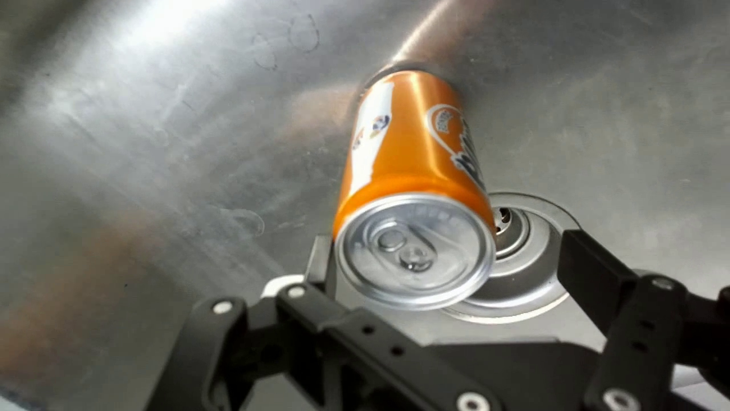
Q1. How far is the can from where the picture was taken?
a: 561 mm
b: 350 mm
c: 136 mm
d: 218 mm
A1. c

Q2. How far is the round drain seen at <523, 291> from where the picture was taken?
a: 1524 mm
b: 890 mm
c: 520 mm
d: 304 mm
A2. d

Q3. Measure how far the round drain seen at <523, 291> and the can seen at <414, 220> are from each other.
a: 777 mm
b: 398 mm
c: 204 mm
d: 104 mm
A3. c

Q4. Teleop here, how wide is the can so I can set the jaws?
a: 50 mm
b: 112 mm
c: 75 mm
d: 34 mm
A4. a

